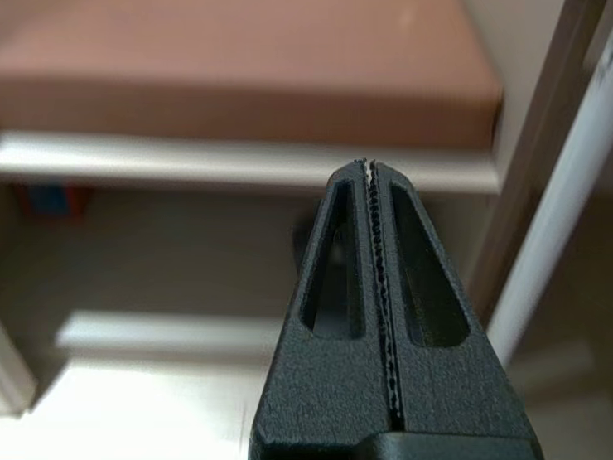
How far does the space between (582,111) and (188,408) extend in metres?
0.662

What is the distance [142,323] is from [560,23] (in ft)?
2.321

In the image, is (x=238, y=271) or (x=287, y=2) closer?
(x=287, y=2)

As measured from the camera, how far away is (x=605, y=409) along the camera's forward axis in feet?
2.720

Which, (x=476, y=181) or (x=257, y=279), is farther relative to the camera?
(x=257, y=279)

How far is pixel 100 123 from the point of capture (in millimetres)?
607

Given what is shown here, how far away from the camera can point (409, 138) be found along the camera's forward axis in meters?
0.611

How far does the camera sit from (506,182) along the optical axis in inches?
22.97

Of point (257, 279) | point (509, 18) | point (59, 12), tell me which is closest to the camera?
point (509, 18)

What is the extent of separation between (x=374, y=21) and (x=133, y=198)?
587 mm

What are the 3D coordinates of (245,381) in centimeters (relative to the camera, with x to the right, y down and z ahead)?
(-9.5, 23.7, 84.8)

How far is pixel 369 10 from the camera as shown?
0.699 meters

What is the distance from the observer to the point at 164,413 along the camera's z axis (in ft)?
2.638

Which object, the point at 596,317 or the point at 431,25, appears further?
the point at 596,317

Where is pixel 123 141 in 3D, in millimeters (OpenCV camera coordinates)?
(-211, -103, 618)

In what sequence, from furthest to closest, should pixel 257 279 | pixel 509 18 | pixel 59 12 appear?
pixel 257 279
pixel 59 12
pixel 509 18

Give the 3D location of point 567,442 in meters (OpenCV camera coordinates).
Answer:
(0.389, 0.315, 0.793)

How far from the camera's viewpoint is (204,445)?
2.543 feet

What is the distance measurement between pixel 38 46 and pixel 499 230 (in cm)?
57.1

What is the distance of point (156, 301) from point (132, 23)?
440 millimetres

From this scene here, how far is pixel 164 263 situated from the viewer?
3.055 feet

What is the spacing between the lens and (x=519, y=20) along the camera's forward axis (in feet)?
1.785

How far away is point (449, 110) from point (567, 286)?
1.873 ft
